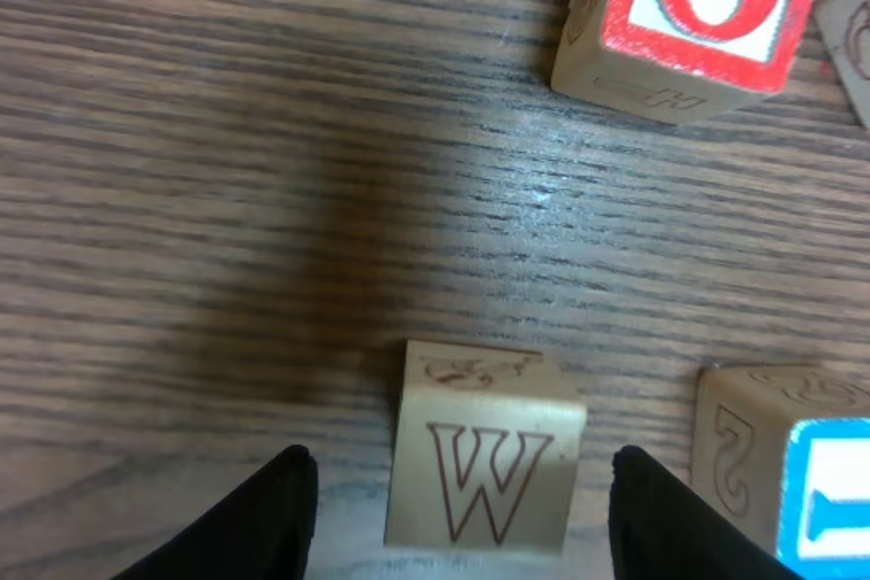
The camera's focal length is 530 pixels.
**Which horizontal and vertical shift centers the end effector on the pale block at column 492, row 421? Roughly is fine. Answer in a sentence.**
Move 7 mm to the right and 17 mm up to align with the pale block at column 492, row 421.

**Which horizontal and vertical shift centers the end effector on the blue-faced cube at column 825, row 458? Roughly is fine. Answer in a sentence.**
Move 63 mm to the right and 8 mm up to align with the blue-faced cube at column 825, row 458.

